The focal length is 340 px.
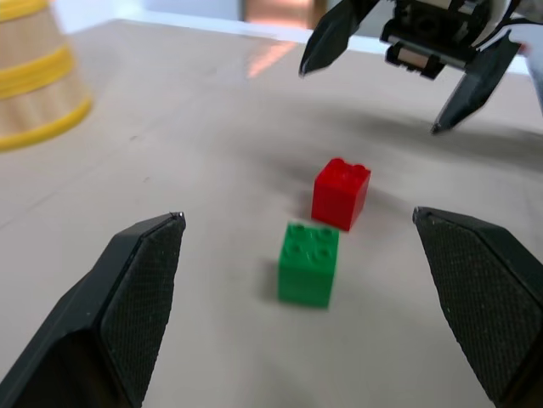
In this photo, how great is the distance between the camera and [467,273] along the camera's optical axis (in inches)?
3.00

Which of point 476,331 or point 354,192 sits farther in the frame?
point 354,192

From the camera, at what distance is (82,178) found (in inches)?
11.68

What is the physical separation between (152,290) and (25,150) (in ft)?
1.169

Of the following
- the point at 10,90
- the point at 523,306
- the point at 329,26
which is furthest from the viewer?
the point at 10,90

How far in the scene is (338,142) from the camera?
33.4 cm

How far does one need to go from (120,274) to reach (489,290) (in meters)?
0.075

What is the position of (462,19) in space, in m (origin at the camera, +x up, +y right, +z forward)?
(0.102, 0.105, 0.182)

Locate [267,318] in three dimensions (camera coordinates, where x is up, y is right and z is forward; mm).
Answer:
(-66, -2, 192)

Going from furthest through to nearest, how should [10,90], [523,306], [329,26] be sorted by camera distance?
[10,90] > [329,26] > [523,306]

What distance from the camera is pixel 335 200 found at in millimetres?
232

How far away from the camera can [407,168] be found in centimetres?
30.3

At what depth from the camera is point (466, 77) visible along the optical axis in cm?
17.9

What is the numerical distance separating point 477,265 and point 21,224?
0.970ft

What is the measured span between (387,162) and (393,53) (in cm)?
11.5

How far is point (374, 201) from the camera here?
10.64 inches

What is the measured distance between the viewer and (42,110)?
344 millimetres

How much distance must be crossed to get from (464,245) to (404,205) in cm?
20.0

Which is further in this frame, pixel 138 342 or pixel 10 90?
pixel 10 90

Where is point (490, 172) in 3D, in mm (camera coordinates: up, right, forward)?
(28, 198, 299)

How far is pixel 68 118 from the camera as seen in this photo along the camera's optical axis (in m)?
0.367

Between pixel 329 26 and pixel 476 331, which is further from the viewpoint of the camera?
pixel 329 26

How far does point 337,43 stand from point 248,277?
0.496 ft
